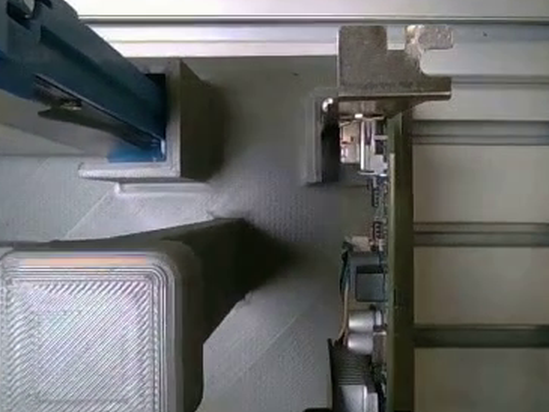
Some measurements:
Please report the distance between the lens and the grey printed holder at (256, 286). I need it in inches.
8.6 inches
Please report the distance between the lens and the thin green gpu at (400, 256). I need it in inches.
5.2 inches
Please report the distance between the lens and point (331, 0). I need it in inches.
8.6 inches
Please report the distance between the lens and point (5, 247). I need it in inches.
8.7 inches
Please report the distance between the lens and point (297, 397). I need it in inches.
8.5 inches
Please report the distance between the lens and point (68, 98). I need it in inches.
4.8 inches
